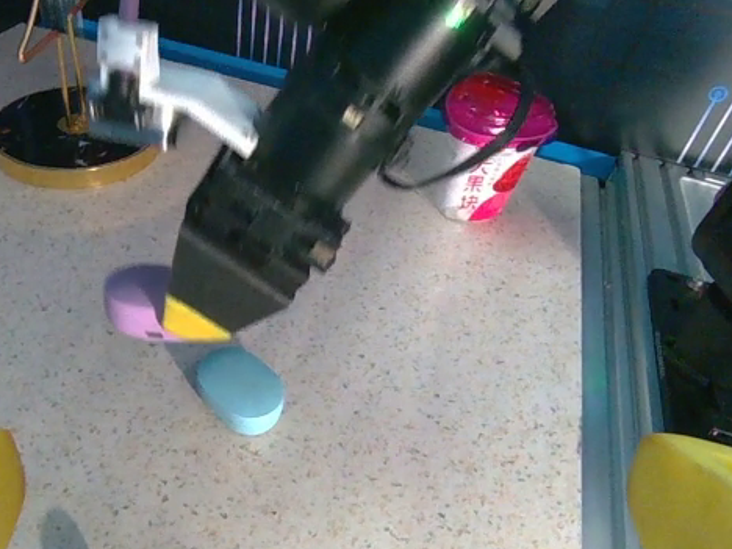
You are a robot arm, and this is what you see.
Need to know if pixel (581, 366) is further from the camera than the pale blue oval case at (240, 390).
yes
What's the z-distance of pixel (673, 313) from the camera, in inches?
~19.9 in
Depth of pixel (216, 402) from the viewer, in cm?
~36.1 cm
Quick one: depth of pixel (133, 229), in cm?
~48.5 cm
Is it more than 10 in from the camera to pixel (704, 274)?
yes
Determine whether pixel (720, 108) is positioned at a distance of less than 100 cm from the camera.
yes
